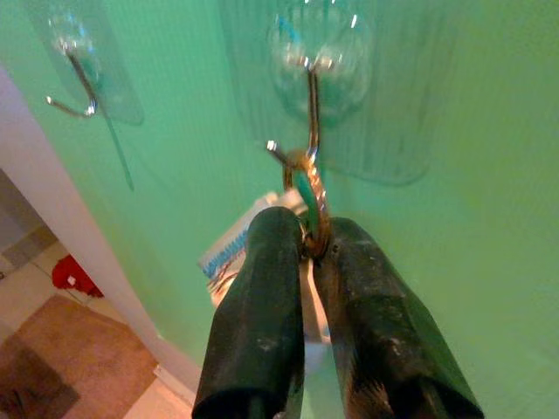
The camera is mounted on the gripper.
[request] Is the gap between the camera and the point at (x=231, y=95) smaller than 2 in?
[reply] No
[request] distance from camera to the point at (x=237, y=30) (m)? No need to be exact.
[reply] Its depth is about 0.10 m.
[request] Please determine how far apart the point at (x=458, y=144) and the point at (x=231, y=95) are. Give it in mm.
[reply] I get 69 mm.
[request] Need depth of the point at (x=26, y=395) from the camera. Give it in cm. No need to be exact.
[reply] It's about 91 cm away.
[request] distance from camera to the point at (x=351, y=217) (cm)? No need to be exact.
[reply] Depth: 11 cm.
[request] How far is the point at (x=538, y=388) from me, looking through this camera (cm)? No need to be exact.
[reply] The point at (x=538, y=388) sits about 11 cm away.
